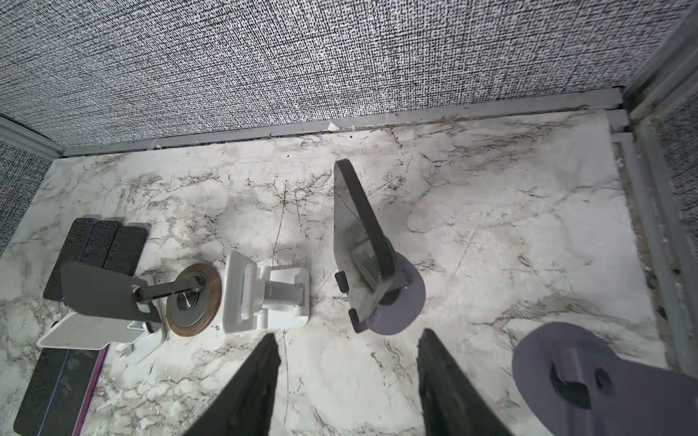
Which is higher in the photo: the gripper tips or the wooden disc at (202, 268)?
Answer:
the wooden disc at (202, 268)
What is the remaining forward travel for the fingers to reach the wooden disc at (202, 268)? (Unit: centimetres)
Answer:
about 22.5 cm
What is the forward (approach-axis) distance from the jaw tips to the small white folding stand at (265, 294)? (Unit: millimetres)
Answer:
about 114 mm
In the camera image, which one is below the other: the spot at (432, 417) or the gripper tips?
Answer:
the spot at (432, 417)
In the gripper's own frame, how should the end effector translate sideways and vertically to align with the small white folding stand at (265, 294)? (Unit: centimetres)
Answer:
left 6.8 cm, then down 8.7 cm
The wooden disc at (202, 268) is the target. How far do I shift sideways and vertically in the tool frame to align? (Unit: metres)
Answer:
left 0.198 m, then down 0.149 m
